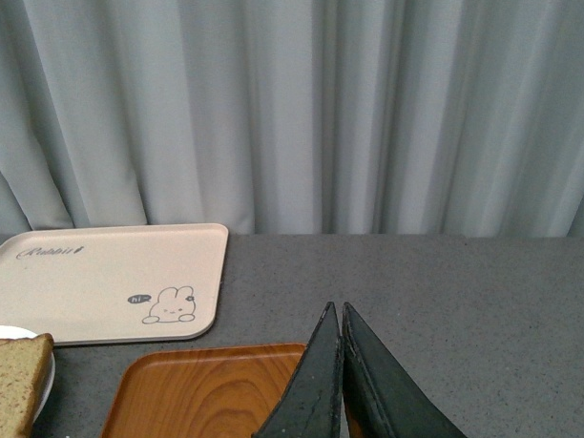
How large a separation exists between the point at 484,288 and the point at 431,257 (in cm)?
9.9

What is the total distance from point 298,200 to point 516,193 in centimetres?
39.1

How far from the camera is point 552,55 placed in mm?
551

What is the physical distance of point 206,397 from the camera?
1.304ft

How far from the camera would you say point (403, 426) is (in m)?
0.060

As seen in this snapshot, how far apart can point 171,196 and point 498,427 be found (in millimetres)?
564

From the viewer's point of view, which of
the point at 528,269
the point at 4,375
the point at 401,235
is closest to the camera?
the point at 4,375

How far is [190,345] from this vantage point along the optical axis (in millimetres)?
462

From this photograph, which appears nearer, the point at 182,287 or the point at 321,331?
the point at 321,331

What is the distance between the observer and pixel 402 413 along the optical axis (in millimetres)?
63

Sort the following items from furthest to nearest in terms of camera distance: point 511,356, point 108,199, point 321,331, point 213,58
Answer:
point 108,199, point 213,58, point 511,356, point 321,331

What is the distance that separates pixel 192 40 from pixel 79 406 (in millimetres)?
470

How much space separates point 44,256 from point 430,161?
0.665 meters

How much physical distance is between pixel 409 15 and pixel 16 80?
0.577m

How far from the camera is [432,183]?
25.71 inches

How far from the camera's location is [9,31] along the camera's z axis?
0.529 metres

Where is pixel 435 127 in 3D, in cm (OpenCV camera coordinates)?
(22.9, -14.6, 60.3)

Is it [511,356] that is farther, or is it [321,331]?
[511,356]

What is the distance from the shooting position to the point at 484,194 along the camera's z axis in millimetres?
664

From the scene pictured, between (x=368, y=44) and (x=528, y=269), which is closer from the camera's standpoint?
(x=368, y=44)

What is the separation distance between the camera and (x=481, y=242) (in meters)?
0.662

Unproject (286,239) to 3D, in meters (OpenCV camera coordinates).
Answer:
(-0.009, 0.038, 0.681)

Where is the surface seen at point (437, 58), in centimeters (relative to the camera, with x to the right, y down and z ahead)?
(21.5, -23.7, 55.9)
